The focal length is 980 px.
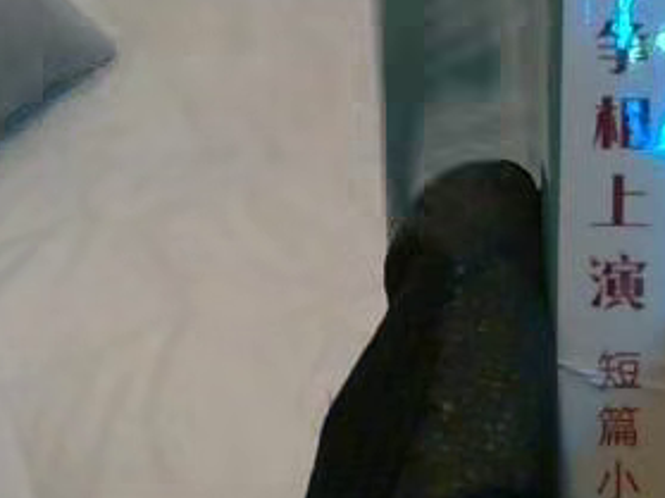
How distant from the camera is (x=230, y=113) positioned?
0.632 metres

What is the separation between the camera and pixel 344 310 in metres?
0.467

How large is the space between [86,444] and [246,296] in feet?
0.312

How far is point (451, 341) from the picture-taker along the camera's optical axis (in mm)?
68

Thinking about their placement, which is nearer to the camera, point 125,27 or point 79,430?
point 79,430

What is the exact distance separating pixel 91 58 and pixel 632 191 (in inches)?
26.31

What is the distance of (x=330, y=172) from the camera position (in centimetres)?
55.9

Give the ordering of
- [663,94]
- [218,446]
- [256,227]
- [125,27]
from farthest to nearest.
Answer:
1. [125,27]
2. [256,227]
3. [218,446]
4. [663,94]

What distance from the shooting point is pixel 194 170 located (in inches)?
22.85

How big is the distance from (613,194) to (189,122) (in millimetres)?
572

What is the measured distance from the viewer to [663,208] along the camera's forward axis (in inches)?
2.71

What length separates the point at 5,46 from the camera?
62.7 cm

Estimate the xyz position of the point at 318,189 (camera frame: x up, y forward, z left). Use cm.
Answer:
(3.3, 54.8, 0.7)

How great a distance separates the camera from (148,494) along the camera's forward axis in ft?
1.363

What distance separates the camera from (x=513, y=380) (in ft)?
0.211

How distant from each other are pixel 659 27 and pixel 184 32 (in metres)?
0.699

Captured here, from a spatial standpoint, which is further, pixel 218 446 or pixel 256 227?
pixel 256 227

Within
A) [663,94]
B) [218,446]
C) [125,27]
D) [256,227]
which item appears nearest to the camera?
[663,94]

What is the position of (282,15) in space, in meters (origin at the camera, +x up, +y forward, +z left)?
(0.176, 0.742, 0.038)

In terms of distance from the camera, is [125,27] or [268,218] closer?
[268,218]

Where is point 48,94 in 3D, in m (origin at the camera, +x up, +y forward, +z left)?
(0.103, 0.672, 0.183)

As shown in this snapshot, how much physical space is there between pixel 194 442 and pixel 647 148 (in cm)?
37.5
